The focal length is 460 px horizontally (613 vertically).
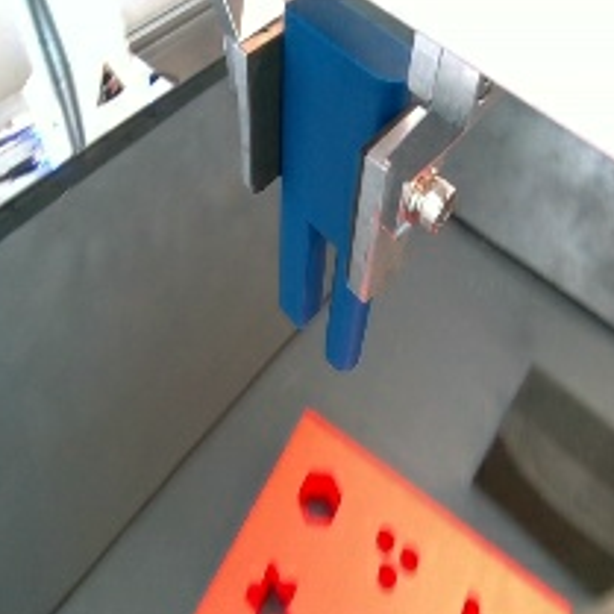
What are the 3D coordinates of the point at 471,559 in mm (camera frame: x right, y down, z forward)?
(126, 145, 355)

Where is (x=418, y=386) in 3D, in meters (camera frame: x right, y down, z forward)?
(0.116, 0.062, 0.485)

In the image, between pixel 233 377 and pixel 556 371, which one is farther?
pixel 556 371

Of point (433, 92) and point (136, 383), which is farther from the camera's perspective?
point (136, 383)

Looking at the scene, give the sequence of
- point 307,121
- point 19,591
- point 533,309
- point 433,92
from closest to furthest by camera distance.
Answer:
point 433,92
point 307,121
point 19,591
point 533,309

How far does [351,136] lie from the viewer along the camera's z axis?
125 millimetres

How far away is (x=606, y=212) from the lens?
20.65 inches

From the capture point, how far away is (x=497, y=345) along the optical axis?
20.21 inches

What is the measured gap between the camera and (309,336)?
51.0 centimetres

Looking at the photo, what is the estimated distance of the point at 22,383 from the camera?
352 millimetres

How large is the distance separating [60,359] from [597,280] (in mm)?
555

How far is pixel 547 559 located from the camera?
40.6 centimetres

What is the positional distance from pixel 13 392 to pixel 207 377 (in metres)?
0.164

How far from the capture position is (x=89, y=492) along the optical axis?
15.01 inches

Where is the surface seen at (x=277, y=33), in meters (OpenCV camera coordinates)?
(-0.008, -0.058, 0.129)

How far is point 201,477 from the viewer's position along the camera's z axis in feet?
1.409

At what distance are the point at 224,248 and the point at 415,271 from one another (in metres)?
0.238

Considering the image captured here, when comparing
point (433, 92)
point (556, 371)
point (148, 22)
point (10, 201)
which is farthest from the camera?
point (148, 22)

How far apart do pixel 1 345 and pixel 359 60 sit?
0.345 m

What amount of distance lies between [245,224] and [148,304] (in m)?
0.116

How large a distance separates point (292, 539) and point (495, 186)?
16.16 inches

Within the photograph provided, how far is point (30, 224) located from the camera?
0.356m

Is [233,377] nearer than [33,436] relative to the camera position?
No
